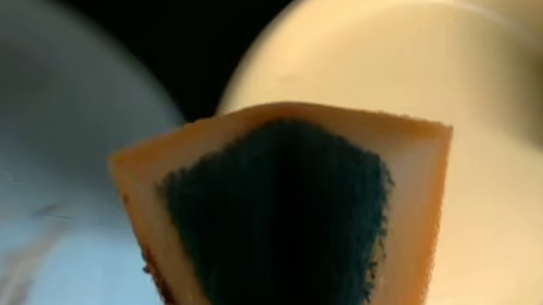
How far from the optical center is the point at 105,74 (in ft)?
0.67

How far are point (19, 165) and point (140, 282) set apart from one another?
2.26 inches

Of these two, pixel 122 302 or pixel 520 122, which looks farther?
pixel 520 122

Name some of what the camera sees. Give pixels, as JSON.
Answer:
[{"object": "sponge", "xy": [290, 219]}]

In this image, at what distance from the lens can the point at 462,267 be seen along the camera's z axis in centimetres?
22.9

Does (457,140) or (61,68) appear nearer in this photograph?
(61,68)

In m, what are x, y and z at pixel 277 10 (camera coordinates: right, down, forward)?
(0.003, -0.057, 0.227)

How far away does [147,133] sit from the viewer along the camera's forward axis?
8.01 inches

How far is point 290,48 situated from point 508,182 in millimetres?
114

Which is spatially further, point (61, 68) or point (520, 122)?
point (520, 122)

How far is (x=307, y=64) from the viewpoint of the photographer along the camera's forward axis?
0.21 metres

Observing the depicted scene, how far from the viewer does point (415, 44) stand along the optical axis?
22.4 centimetres

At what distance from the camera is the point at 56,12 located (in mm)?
202

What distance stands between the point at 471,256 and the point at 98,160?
15.7 cm

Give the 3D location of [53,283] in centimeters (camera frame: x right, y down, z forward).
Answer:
(-7.3, 4.4, 18.3)

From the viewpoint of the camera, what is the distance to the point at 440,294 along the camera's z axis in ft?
0.74

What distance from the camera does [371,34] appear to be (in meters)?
0.22

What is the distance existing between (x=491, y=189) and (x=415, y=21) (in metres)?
0.08
